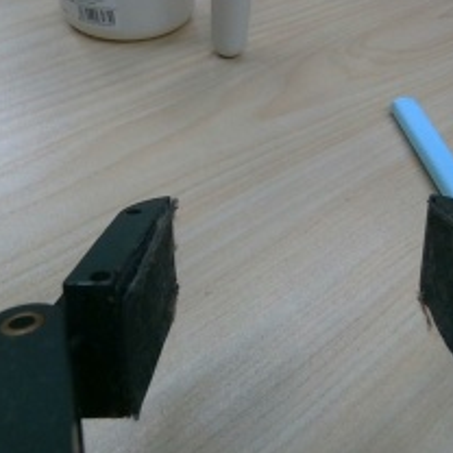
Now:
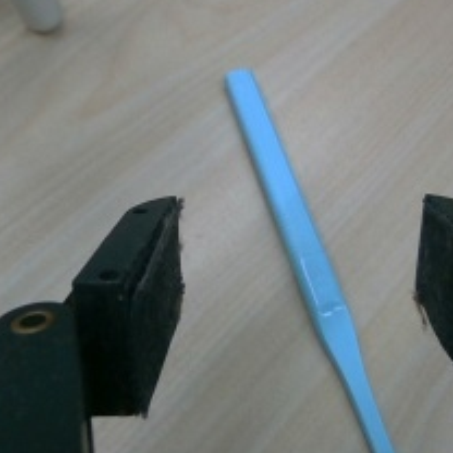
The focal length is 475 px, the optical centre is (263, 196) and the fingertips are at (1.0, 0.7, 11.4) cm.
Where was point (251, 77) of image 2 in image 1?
[418, 105]
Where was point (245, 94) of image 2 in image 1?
[413, 117]
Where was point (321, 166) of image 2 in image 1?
out of view
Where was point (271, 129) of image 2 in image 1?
[443, 144]
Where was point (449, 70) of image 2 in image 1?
out of view
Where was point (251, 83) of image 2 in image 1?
[419, 110]
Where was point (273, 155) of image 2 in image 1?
[446, 164]
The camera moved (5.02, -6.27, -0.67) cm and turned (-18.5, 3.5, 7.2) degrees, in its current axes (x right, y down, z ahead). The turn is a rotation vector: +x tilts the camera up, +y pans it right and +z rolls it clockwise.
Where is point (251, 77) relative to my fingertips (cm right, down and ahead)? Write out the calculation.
Match in image 1: (418, 105)
Lens distortion: small
Corrected for the turn = (418, 105) rotated by (18.5, -3.5, -7.2) degrees = (380, -87)
Disparity in y = -87 − 77 = -164 px
Pixels from centre = -87 − 196 = -283 px
Depth = (focal length × move down − pixels from centre × move ahead) ÷ disparity = (475 × (-6.27) − (-283) × (-0.67)) ÷ (-164) = (-2978.25 − 189.61) ÷ (-164) = -3167.86 ÷ (-164) = 19.3 cm
Right of the camera = (x − centre x) × depth ÷ focal length = (251 − 263) × 19.3 ÷ 475 = -0.5 cm
Down from the camera = (y − centre y) × depth ÷ focal length = (77 − 196) × 19.3 ÷ 475 = -4.8 cm
Offset = (right, down, depth) − fingertips = (-0.5, -4.8, 19.3) − (1.0, 0.7, 11.4) = (-1.5, -5.5, 7.9) cm
If I closed now, would that point be between the fingertips? no
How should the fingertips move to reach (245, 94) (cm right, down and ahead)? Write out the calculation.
Match in image 1: (413, 117)
Lens distortion: small
Corrected for the turn = (413, 117) rotated by (18.5, -3.5, -7.2) degrees = (375, -72)
Disparity in y = -72 − 94 = -166 px
Pixels from centre = -72 − 196 = -268 px
Depth = (focal length × move down − pixels from centre × move ahead) ÷ disparity = (475 × (-6.27) − (-268) × (-0.67)) ÷ (-166) = (-2978.25 − 179.56) ÷ (-166) = -3157.81 ÷ (-166) = 19.0 cm
Right of the camera = (x − centre x) × depth ÷ focal length = (245 − 263) × 19.0 ÷ 475 = -0.7 cm
Down from the camera = (y − centre y) × depth ÷ focal length = (94 − 196) × 19.0 ÷ 475 = -4.1 cm
Offset = (right, down, depth) − fingertips = (-0.7, -4.1, 19.0) − (1.0, 0.7, 11.4) = (-1.7, -4.8, 7.6) cm
If I closed now, would that point be between the fingertips? no
